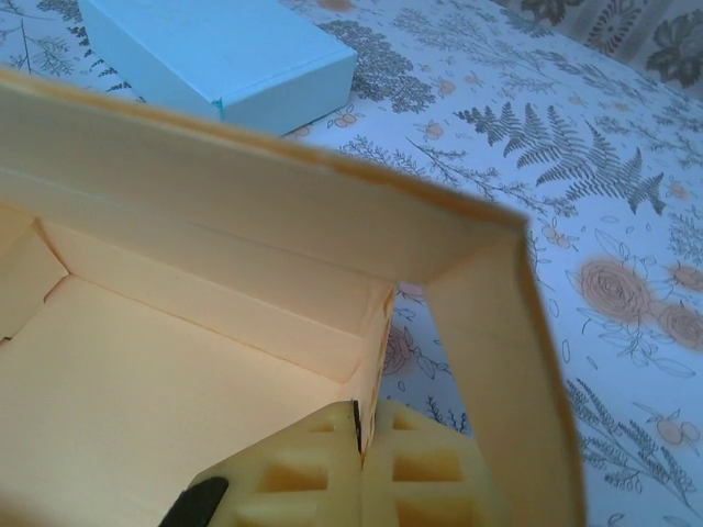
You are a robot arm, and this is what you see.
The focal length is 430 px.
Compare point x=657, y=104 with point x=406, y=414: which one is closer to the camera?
point x=406, y=414
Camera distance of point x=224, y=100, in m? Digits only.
0.221
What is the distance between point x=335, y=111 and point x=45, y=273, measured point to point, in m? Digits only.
0.200
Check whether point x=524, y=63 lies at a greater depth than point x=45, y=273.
Yes
